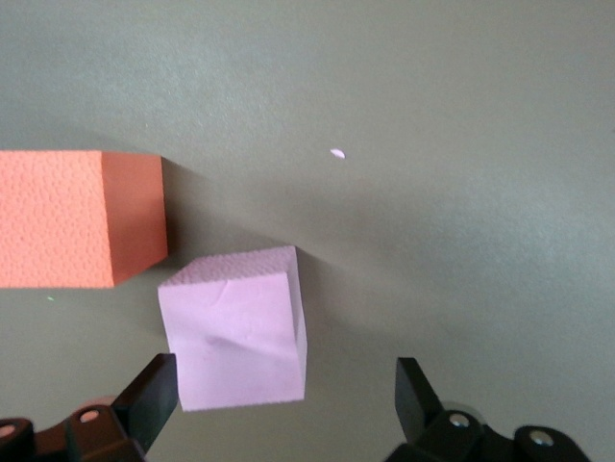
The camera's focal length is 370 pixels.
In Hebrew reading order, which of the red-orange block at (82, 212) or the pink block at (232, 308) would be read first? the pink block
Excluding the object nearer the left edge of the view, which one remains, the red-orange block at (82, 212) or the pink block at (232, 308)? the pink block
Does a band rising from the image's bottom edge touch the red-orange block at (82, 212) before it touches the pink block at (232, 308)? no
